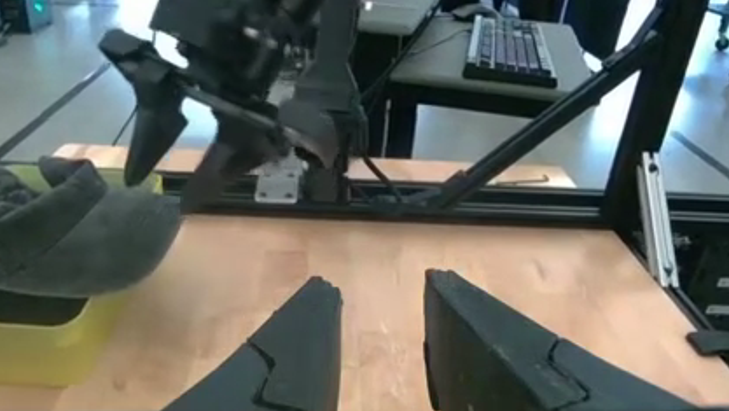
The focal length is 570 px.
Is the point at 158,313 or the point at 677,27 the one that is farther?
the point at 677,27

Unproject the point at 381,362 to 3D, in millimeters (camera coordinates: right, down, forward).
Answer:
(14, 134, 489)

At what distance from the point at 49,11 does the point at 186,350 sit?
528.8 centimetres

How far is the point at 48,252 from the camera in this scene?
463 mm

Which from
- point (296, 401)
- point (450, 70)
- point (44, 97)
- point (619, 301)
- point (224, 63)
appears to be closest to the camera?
point (296, 401)

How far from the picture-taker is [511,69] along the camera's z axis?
3.234 ft

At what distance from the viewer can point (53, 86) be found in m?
3.400

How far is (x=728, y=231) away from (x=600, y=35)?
11.233 ft

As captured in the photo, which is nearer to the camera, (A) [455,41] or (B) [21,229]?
(B) [21,229]

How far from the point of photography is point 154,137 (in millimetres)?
377

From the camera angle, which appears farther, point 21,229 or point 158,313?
point 158,313

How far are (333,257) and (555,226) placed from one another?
0.285m

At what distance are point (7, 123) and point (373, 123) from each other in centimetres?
269.1

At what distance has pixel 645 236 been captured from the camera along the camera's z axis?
26.18 inches

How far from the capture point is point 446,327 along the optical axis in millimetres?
90

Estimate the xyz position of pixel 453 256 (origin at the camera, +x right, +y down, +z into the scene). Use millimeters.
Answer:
(97, 56, 639)

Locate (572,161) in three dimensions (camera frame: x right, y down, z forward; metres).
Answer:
(0.964, -0.206, 2.705)

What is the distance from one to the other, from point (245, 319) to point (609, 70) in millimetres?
463

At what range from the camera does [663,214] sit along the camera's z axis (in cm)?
65.9

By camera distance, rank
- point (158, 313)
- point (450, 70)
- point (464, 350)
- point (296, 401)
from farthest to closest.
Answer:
point (450, 70) → point (158, 313) → point (464, 350) → point (296, 401)

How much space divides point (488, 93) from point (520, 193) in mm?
295

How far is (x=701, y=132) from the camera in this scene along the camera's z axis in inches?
133.24

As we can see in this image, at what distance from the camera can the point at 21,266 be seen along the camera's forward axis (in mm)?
445
